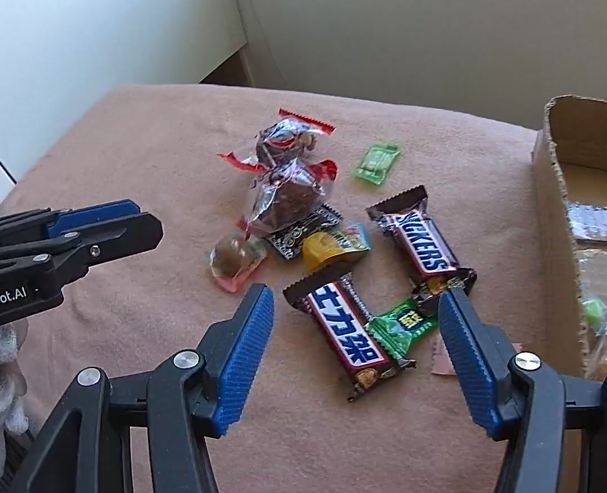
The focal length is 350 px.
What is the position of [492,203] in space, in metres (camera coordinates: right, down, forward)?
(0.131, -0.028, 0.216)

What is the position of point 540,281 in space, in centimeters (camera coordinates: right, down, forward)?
(14.4, 2.6, 17.8)

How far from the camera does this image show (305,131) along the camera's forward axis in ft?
0.866

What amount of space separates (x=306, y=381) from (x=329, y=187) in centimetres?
13.5

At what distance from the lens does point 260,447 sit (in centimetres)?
16.5

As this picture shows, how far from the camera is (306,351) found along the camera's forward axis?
19.3cm

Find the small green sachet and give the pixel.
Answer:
[399,328]

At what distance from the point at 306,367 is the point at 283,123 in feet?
0.591

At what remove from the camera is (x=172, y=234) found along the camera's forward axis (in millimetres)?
264

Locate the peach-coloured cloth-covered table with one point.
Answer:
(351, 469)

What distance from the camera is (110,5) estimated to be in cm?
41.6

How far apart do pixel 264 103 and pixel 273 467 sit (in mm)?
321

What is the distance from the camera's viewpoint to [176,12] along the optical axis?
544 millimetres

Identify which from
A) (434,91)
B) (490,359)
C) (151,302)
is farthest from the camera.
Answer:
(434,91)

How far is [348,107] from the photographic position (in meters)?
0.308

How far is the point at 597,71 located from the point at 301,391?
2.312ft

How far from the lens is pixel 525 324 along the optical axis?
0.168 m

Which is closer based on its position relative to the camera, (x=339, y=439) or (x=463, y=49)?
(x=339, y=439)

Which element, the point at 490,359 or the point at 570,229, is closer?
the point at 490,359
